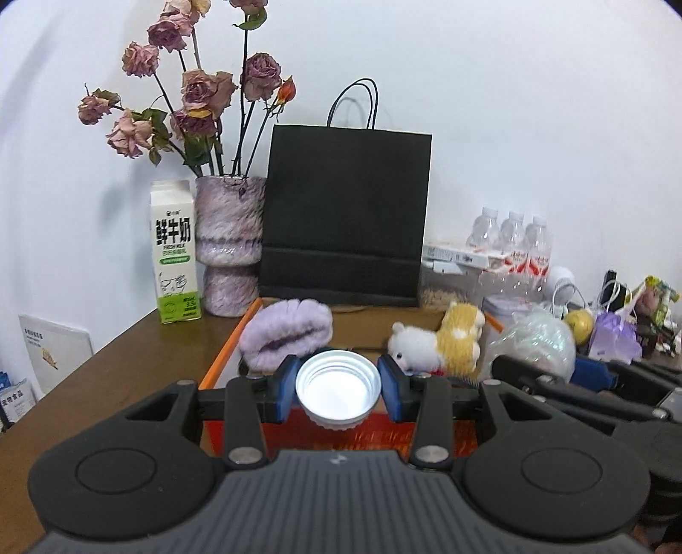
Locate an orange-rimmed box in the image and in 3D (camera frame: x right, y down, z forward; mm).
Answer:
[228,350], at (-105, 63, 283)

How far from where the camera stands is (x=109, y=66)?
48.7 centimetres

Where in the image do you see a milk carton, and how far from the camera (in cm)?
(176, 255), 46.1 cm

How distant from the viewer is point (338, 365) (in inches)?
5.27

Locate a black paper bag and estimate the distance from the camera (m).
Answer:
(345, 213), 0.482 m

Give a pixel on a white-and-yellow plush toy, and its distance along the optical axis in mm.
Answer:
(439, 341), 376 mm

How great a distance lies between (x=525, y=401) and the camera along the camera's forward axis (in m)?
0.08

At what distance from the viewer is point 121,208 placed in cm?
59.1

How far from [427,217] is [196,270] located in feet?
1.45

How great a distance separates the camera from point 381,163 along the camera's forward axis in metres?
0.46

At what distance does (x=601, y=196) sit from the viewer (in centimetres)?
55.0

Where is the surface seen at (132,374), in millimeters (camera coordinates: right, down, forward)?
(-261, 114, 327)

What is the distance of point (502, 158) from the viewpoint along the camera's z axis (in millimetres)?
548

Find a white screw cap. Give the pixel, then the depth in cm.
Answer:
(338,383), 12.9 cm

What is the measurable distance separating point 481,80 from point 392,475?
0.70 meters

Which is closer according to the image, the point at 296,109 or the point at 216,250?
the point at 216,250

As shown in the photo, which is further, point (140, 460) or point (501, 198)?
point (501, 198)

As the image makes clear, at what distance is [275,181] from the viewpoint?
0.47 m

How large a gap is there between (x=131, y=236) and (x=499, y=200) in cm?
80.1

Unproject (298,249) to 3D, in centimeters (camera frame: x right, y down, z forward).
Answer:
(-6.6, -5.4, 50.1)

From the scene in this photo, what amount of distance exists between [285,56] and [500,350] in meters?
0.62

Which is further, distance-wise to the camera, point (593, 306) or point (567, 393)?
point (593, 306)

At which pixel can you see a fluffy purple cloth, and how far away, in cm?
(286, 336), 30.6 cm
